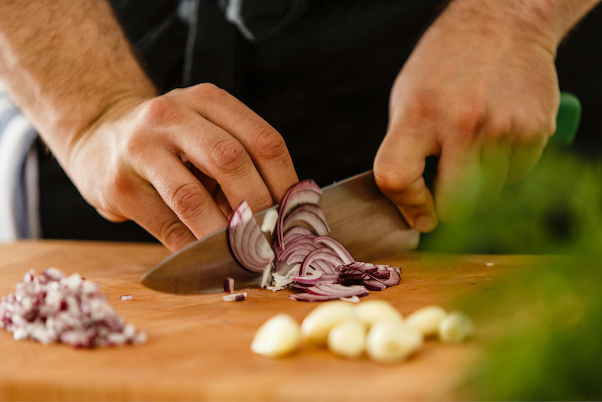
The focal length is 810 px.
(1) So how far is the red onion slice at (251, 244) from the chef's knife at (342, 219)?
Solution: Around 8.3 cm
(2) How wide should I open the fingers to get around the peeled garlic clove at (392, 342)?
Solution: Around 2.1 cm
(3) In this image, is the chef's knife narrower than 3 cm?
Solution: No
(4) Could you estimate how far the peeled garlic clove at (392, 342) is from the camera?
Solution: Around 40.7 cm
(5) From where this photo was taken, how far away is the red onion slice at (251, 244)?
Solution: Around 55.2 cm
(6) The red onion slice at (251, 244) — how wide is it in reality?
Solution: Around 2.4 cm
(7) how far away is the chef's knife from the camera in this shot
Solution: Around 60.1 cm
